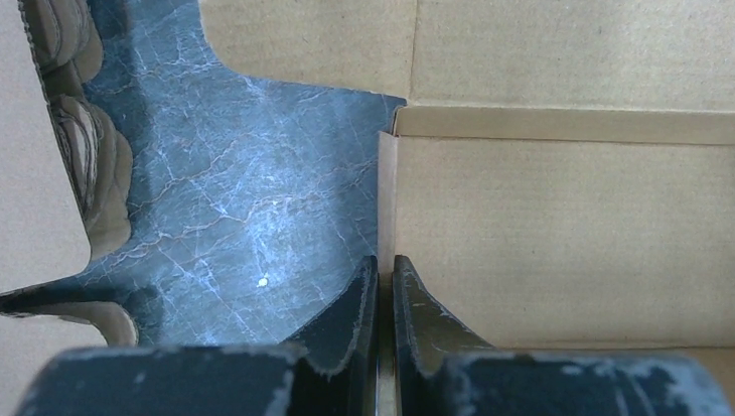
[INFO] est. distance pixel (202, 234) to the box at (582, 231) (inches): 6.0
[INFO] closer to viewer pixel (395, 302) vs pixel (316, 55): pixel (395, 302)
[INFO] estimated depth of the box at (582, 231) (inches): 6.8
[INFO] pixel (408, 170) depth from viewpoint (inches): 6.6
